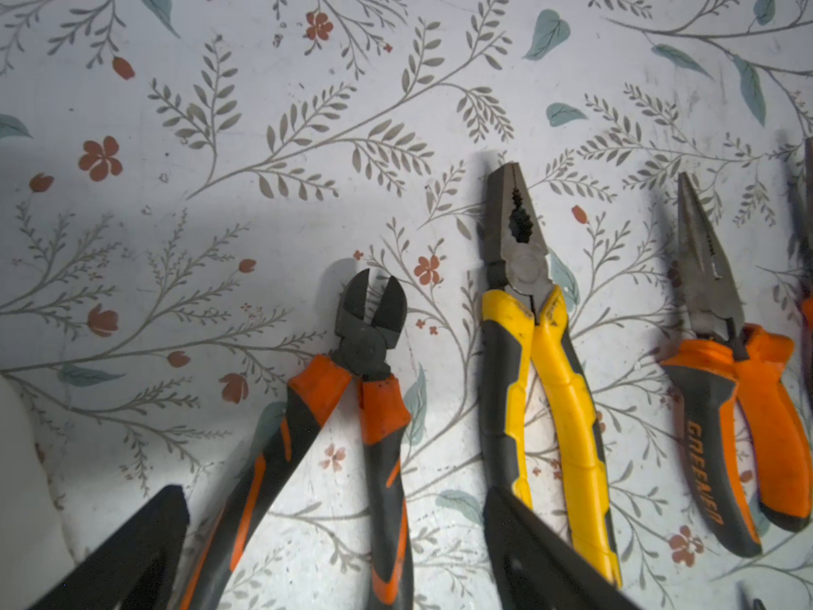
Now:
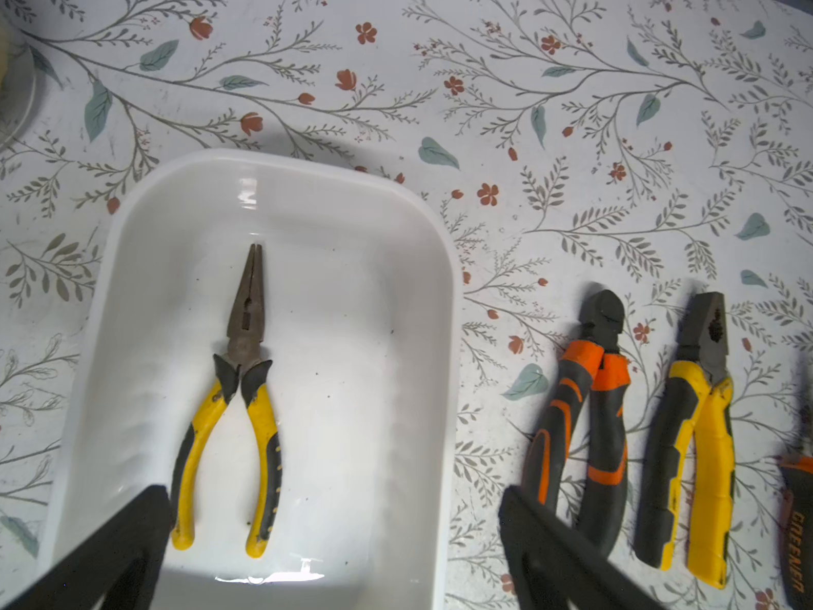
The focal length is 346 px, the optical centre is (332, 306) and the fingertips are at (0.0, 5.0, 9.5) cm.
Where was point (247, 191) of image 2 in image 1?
out of view
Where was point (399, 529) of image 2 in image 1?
out of view
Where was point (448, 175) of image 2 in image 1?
[12, 154]
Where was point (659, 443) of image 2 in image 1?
[490, 431]
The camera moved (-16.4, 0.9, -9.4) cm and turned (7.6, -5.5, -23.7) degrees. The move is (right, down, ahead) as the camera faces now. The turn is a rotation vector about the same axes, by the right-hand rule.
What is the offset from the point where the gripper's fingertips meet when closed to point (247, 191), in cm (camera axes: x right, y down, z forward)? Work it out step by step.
Same point in image 1: out of view, so can't triangulate
Depth ≈ 19.3 cm
Right of the camera ≈ -4.7 cm
Down from the camera ≈ -6.0 cm
Offset = (right, down, depth) - fingertips = (-4.7, -6.0, 19.3) - (0.0, 5.0, 9.5) = (-4.7, -11.0, 9.8) cm
Is that point where the fingertips would close? no
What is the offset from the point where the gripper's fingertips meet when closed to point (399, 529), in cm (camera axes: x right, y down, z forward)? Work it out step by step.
Same point in image 1: out of view, so can't triangulate
Depth ≈ 19.7 cm
Right of the camera ≈ 3.8 cm
Down from the camera ≈ 11.9 cm
Offset = (right, down, depth) - fingertips = (3.8, 11.9, 19.7) - (0.0, 5.0, 9.5) = (3.8, 6.9, 10.2) cm
Is that point where the fingertips would close? no
